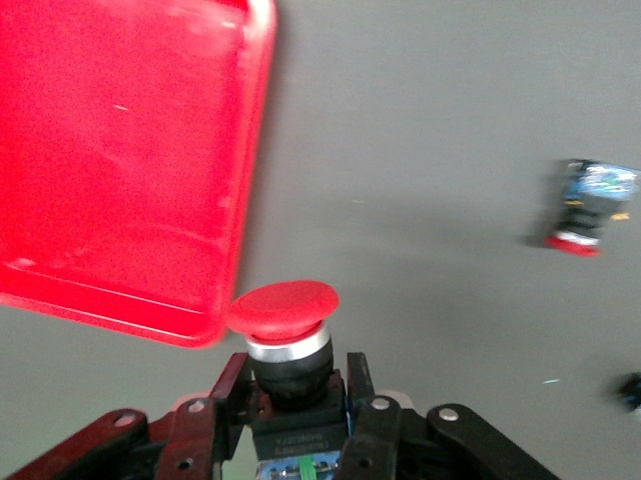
### Set the gripper width for the red-capped button: how wide is it? (in m) Roughly is fine.
0.04 metres.

### What's the range from the camera to the red-capped button? (in m) Roughly is fine.
0.13 metres.

